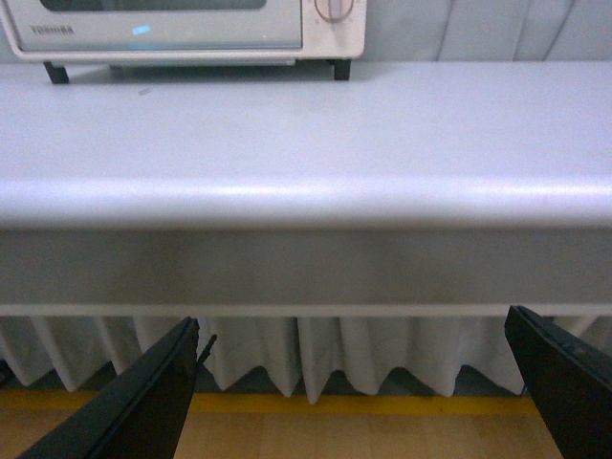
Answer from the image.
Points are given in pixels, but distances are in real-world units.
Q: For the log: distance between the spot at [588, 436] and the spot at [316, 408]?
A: 36.0 in.
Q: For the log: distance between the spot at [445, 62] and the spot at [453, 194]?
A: 17.0 in.
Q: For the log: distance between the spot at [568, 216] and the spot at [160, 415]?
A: 8.6 in.
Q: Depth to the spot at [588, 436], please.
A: 3.0 in.
